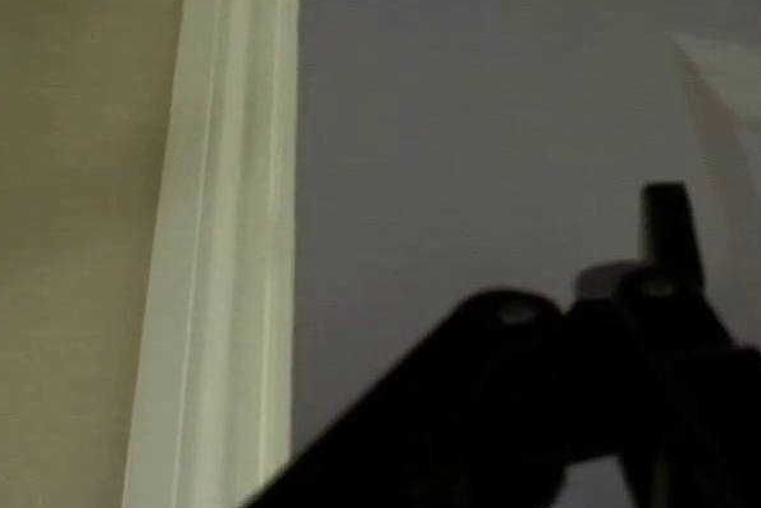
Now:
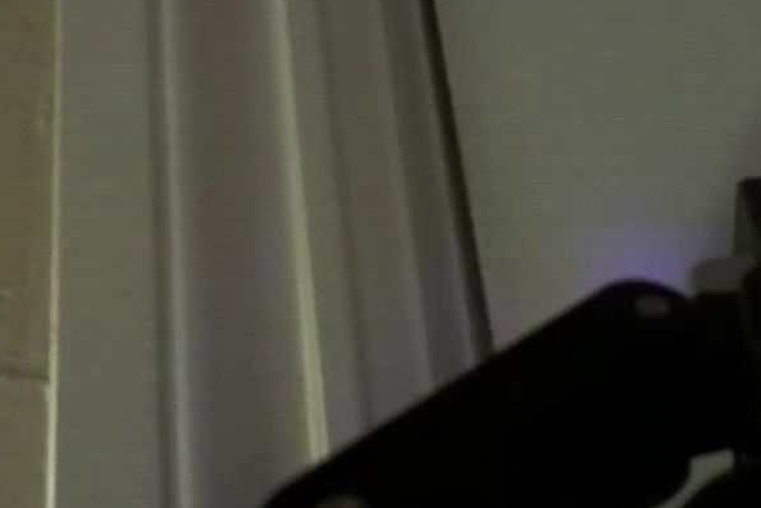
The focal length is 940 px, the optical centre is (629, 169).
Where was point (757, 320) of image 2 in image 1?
on the gripper
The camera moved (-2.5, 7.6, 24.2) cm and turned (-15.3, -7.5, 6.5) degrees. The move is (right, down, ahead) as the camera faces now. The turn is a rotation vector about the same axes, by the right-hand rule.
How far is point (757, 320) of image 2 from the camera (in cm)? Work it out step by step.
Match in image 1: it moves with the camera, so can't triangulate
Estimated depth ≈ 12.2 cm
